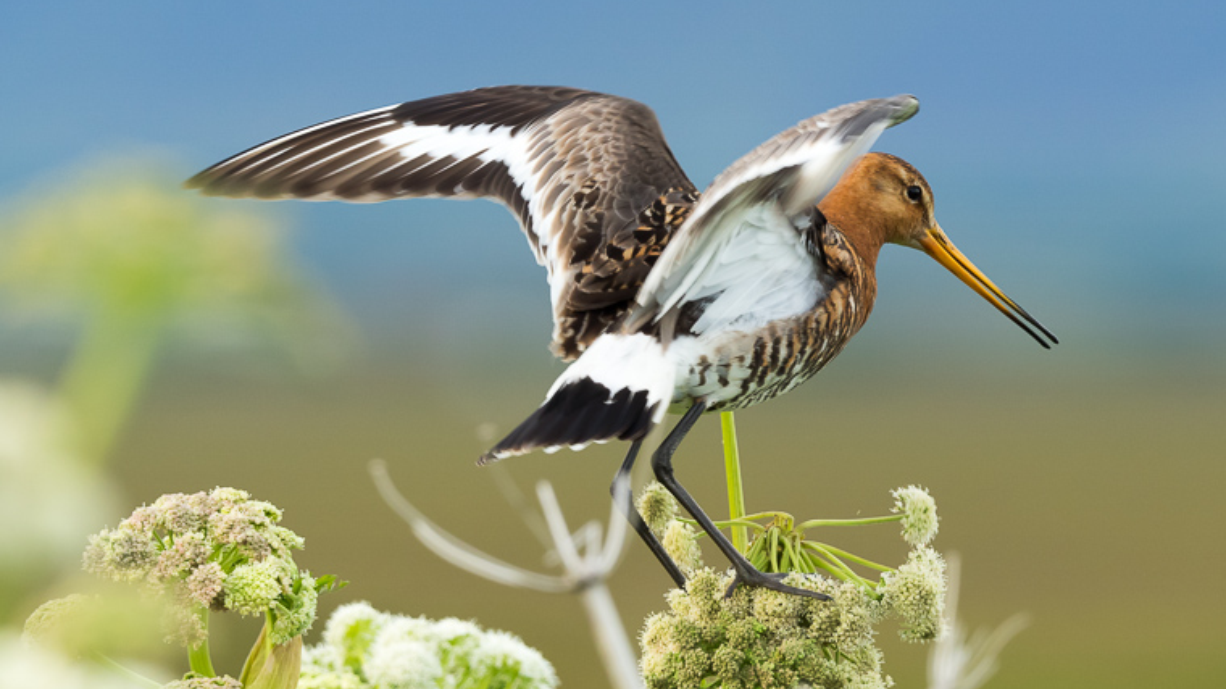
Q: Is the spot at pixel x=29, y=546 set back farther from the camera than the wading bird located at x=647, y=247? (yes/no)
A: No.
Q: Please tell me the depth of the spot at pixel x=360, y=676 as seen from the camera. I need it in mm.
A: 1195mm.
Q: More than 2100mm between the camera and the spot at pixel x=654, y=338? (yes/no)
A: No.
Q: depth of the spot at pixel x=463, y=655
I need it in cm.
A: 119.1cm.
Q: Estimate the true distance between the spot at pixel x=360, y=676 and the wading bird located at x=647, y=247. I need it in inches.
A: 11.9in.
